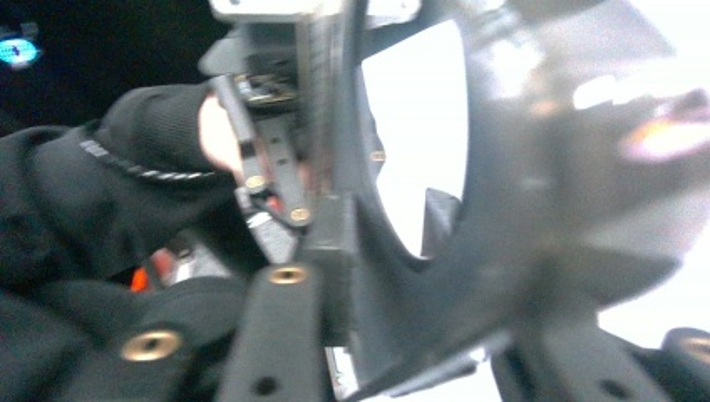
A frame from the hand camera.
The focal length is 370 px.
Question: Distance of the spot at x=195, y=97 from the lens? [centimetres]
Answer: ~26.4 cm.

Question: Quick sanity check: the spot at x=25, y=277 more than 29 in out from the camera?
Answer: No.

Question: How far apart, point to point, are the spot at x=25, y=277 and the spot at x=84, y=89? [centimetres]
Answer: ~67.5 cm.

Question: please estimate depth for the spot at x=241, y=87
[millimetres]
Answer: ~151 mm.

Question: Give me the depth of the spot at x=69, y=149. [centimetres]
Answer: ~29.4 cm.

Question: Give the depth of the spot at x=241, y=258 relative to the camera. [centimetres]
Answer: ~49.0 cm.

